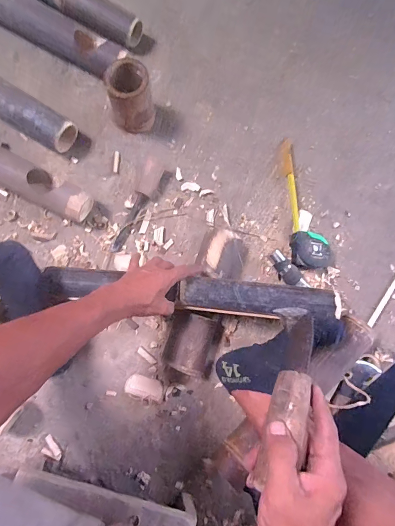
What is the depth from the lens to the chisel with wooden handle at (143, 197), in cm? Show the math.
Opposite edges: (154, 159), (117, 252)
True size parallel to the image plane ≈ 20.3 cm
Size in pixels = √((154 - 117)² + (252 - 159)²) = 100 px
Focal length ≈ 320 px
Distance = focal length × true size / size in pixels = 320 × 20.3 / 100 = 65.0 cm
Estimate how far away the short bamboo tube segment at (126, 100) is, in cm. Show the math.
Opposite edges: (123, 57), (139, 133)
True size parallel to the image plane ≈ 15.9 cm
Size in pixels = √((139 - 123)² + (133 - 57)²) = 78 px
Distance = focal length × true size / size in pixels = 320 × 15.9 / 78 = 65.2 cm
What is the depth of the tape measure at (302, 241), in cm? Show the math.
Opposite edges: (281, 144), (328, 267)
True size parallel to the image plane ≈ 29.4 cm
Size in pixels = √((328 - 281)² + (267 - 144)²) = 132 px
Distance = focal length × true size / size in pixels = 320 × 29.4 / 132 = 71.3 cm
